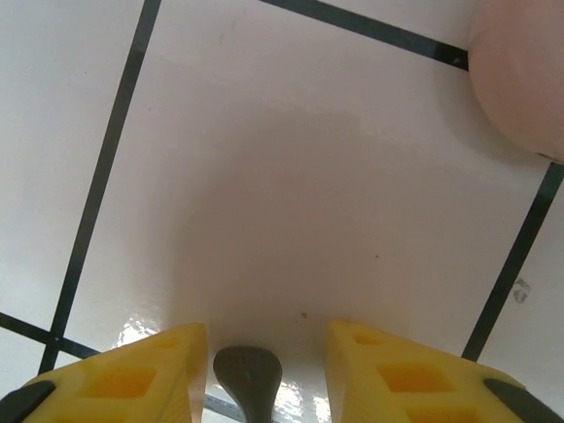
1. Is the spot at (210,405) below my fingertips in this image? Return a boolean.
True.
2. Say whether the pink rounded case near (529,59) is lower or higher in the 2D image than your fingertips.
Higher.
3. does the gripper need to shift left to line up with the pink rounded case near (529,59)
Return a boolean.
False
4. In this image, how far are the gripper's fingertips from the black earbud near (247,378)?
0.9 centimetres.
